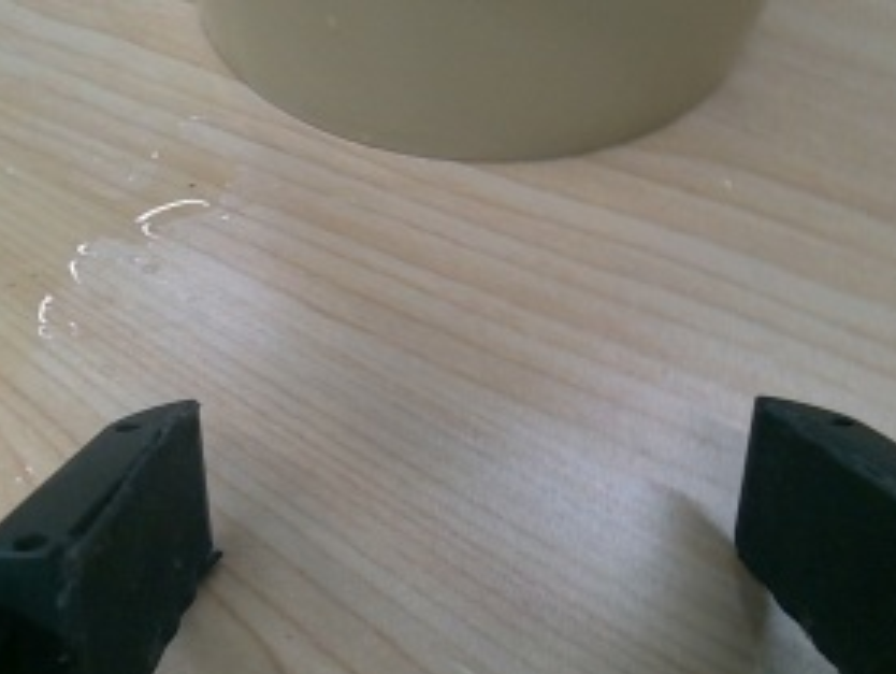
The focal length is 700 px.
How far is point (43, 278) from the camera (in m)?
0.12
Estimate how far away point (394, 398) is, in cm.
11.5
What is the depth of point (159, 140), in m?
0.14
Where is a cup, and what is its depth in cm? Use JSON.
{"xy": [452, 79], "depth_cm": 12.6}
